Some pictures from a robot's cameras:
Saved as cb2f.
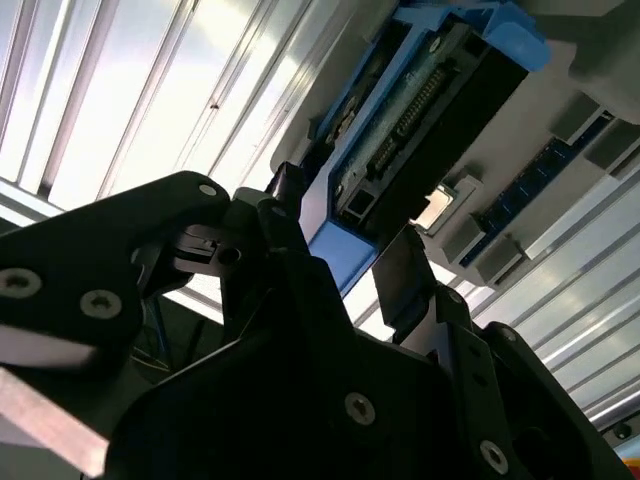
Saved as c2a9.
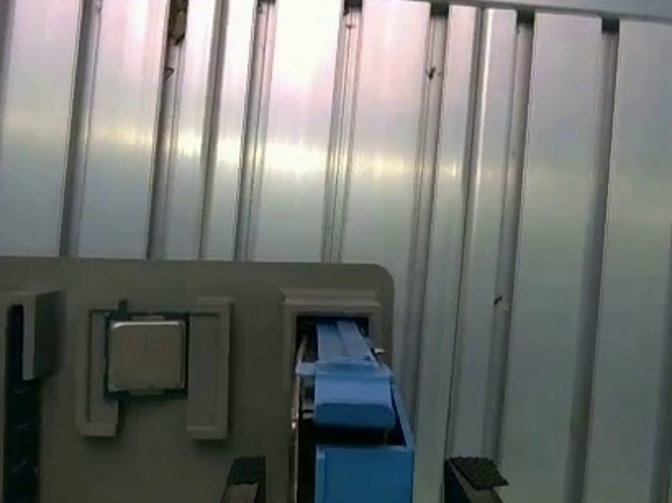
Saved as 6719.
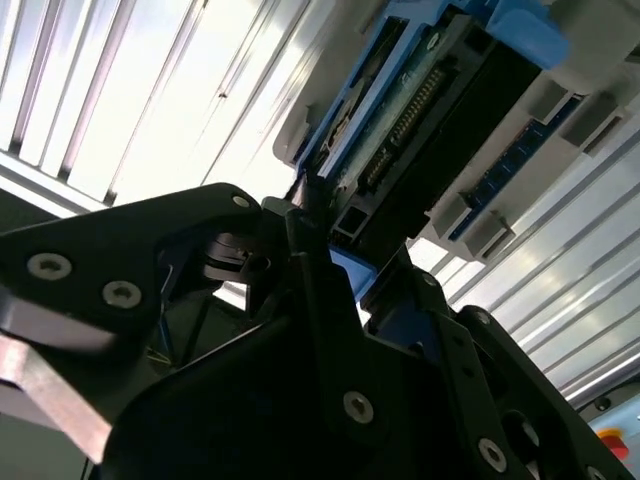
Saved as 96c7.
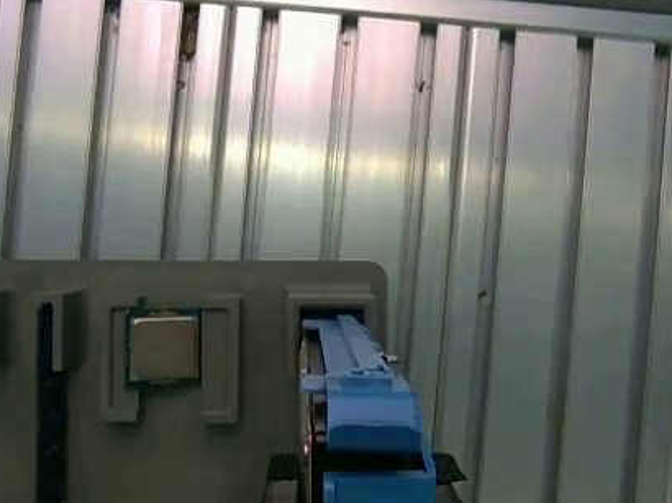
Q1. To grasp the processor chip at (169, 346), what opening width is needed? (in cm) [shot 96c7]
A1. Approx. 3.1cm

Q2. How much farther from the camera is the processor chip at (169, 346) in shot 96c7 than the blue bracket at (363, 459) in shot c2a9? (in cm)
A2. 17.0cm

